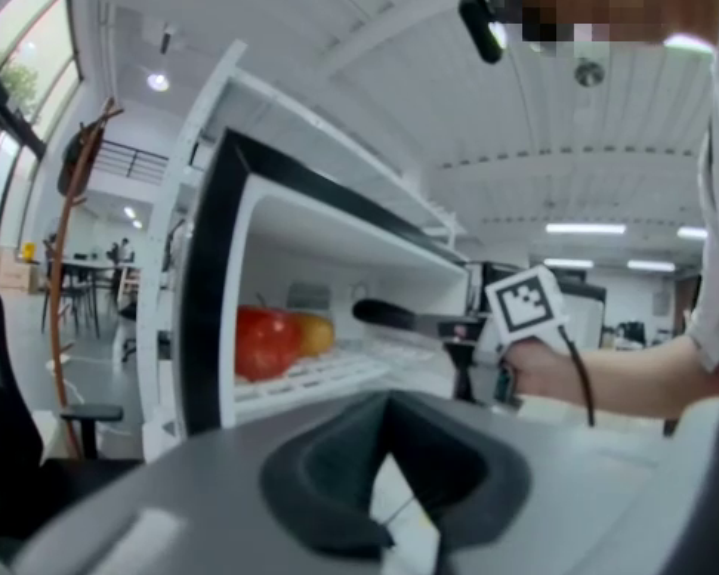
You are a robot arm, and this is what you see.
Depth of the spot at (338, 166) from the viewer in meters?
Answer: 1.149
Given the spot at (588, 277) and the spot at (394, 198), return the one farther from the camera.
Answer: spot at (588, 277)
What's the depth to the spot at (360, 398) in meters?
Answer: 0.100
